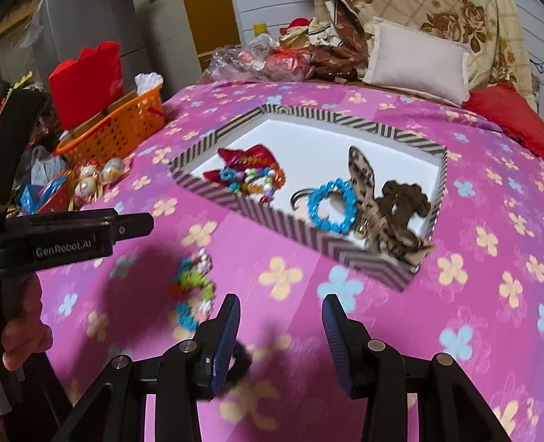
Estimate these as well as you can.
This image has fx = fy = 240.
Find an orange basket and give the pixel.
x=122, y=126

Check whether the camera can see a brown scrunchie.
Yes.

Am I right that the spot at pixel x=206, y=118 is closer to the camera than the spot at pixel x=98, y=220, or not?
No.

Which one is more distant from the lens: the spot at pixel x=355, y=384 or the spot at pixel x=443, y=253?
spot at pixel x=443, y=253

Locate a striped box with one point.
x=237, y=199

